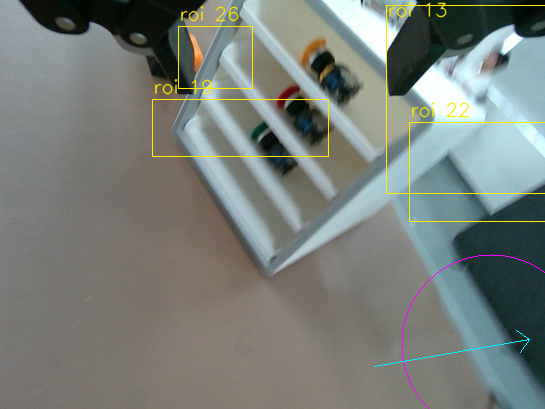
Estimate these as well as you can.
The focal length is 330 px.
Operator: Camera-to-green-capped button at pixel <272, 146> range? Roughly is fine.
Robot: 48cm
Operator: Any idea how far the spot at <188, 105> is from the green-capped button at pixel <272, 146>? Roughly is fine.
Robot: 14cm
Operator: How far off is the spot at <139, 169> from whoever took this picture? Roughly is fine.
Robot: 45cm
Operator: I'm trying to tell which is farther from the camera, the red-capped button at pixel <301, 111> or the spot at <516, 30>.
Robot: The red-capped button at pixel <301, 111>
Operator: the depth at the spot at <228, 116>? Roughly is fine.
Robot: 48cm
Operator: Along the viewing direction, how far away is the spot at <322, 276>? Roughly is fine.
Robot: 52cm
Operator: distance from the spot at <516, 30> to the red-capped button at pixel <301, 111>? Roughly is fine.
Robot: 34cm
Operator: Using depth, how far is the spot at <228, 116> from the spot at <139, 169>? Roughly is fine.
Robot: 15cm
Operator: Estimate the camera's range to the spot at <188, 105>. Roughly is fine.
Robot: 50cm
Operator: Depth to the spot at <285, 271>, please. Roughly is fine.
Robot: 49cm
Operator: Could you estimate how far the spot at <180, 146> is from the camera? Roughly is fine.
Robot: 52cm
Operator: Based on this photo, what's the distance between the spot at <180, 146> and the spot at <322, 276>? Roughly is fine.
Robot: 30cm
